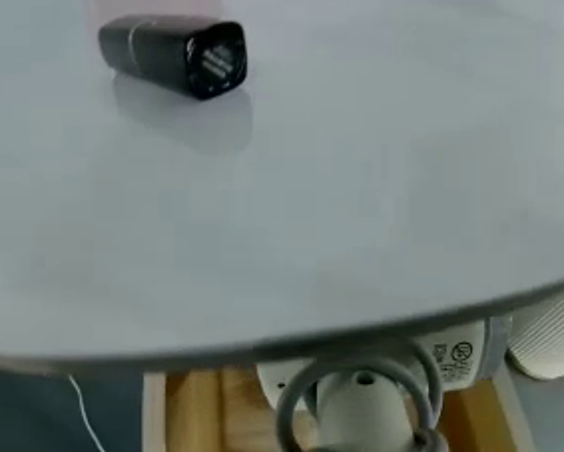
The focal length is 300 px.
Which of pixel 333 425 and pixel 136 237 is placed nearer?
pixel 136 237

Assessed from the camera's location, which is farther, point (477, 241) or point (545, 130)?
point (545, 130)

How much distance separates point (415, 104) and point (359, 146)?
0.036 metres

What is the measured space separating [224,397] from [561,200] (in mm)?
273

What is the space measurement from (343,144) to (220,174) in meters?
0.031

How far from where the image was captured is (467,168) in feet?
0.230

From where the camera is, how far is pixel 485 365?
94 mm

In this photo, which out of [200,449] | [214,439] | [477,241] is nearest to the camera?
[477,241]

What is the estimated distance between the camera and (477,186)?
0.065 meters

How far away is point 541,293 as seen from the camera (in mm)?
45

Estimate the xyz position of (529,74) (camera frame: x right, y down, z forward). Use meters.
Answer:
(0.132, -0.101, 0.138)

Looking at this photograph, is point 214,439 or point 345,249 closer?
point 345,249

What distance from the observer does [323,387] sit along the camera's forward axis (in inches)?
3.72

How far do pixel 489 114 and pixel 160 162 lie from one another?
105 millimetres

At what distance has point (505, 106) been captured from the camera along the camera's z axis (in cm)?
10.0

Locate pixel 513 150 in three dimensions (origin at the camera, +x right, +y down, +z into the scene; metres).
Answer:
(0.068, -0.028, 0.077)

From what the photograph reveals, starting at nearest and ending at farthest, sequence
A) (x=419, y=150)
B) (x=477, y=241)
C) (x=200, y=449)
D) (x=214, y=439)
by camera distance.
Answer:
(x=477, y=241)
(x=419, y=150)
(x=200, y=449)
(x=214, y=439)

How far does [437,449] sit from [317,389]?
4.7 cm

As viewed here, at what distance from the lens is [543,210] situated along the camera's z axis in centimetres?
5.9

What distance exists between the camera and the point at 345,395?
0.294 feet

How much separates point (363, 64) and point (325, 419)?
0.451 ft

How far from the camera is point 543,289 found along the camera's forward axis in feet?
0.146

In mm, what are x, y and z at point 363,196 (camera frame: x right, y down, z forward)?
(17, -7, 65)
